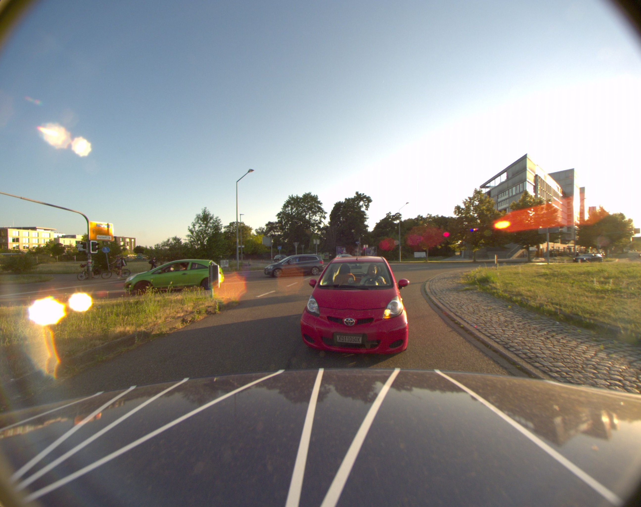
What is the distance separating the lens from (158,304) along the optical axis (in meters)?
6.58

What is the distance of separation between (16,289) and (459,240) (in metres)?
52.7

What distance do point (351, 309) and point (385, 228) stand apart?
68.0 metres

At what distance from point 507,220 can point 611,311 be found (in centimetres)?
4560

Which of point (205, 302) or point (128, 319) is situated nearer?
point (128, 319)

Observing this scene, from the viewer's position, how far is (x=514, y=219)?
130 feet

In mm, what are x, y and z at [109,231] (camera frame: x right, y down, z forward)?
(-18067, -2108, 19175)

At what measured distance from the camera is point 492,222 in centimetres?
3686

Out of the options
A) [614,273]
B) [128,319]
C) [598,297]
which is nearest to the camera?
[128,319]

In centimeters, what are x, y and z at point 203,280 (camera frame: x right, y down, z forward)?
(-541, 110, 1029)

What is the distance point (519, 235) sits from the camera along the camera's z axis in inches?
1567

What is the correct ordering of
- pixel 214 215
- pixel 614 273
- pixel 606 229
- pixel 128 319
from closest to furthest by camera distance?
pixel 128 319 → pixel 614 273 → pixel 214 215 → pixel 606 229

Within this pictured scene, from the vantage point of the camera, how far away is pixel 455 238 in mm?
44765

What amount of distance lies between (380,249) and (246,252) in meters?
44.8

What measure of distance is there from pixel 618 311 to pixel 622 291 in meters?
3.11

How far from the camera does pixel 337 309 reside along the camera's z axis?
337 centimetres

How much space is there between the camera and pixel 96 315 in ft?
19.4

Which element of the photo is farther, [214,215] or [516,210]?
[516,210]

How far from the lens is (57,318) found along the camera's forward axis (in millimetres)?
5619

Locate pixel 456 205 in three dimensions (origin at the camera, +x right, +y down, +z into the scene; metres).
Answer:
(26.05, -9.78, 43.41)

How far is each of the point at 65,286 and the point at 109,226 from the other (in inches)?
242

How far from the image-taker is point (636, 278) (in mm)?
8811

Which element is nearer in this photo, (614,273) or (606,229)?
(614,273)
